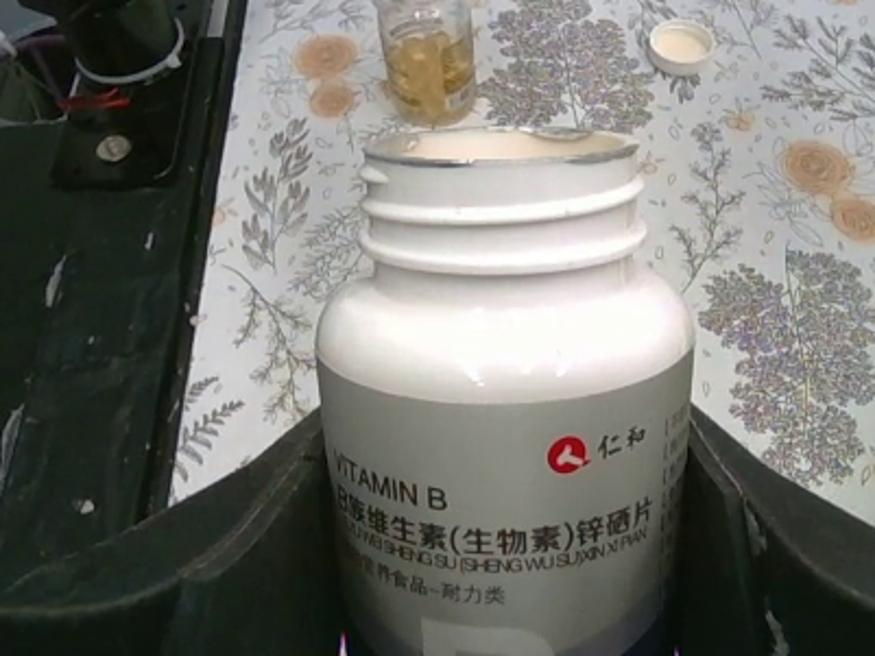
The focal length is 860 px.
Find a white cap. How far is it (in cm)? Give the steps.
Pixel: (679, 46)
Opposite edges: (649, 47), (712, 47)
Span in the image = 712 − 649 = 63 px
Real span ≈ 4.0 cm
Distance = focal length × real span ÷ span in the image = 860 × 4.0 ÷ 63 = 54.6 cm
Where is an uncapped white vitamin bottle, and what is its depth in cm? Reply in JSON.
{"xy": [502, 497], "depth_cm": 9.7}
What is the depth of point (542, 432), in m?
0.10
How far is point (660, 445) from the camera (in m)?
0.10
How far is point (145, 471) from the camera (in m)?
0.39
